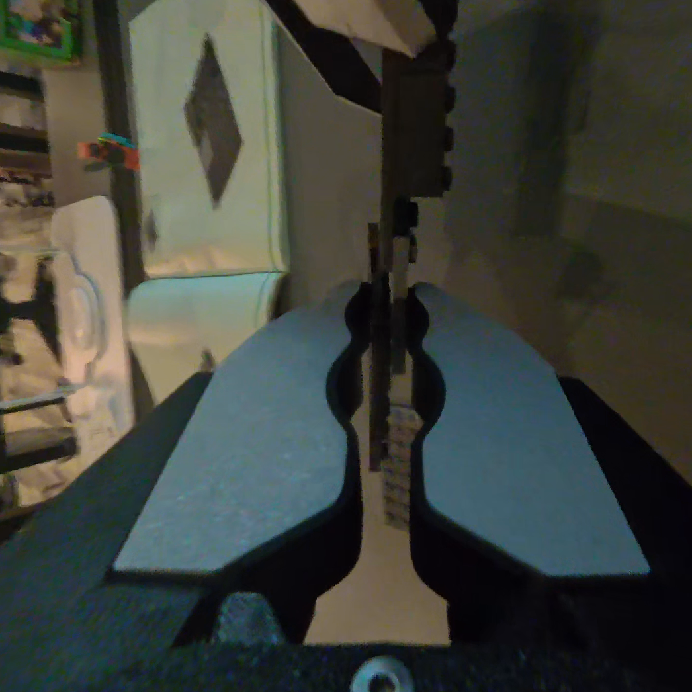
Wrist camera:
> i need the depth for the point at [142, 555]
~68 mm
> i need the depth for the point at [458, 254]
~233 mm
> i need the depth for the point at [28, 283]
~3100 mm
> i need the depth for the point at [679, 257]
~170 mm
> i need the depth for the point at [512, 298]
~218 mm
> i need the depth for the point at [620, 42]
~173 mm
